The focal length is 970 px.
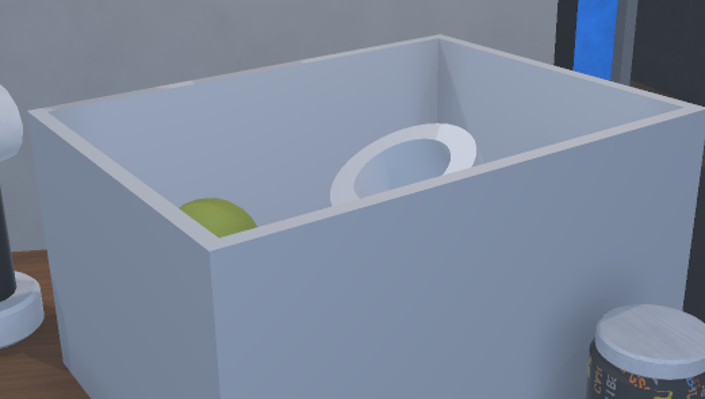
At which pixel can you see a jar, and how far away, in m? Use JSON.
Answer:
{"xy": [650, 392], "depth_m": 0.626}

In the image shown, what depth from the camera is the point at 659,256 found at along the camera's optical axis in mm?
722

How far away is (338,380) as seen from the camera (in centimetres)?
57.2

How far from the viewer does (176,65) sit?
1116 millimetres

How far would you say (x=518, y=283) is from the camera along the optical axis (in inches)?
25.15

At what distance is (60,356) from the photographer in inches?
32.00

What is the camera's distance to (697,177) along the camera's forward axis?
71.9 cm

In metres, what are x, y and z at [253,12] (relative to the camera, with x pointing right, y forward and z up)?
(-0.114, 1.106, 0.214)

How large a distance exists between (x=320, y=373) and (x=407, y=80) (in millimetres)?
412

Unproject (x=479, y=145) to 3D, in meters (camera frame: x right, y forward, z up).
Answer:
(0.118, 0.900, 0.050)

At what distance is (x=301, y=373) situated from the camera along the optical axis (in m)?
0.553

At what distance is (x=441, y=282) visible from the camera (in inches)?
23.47
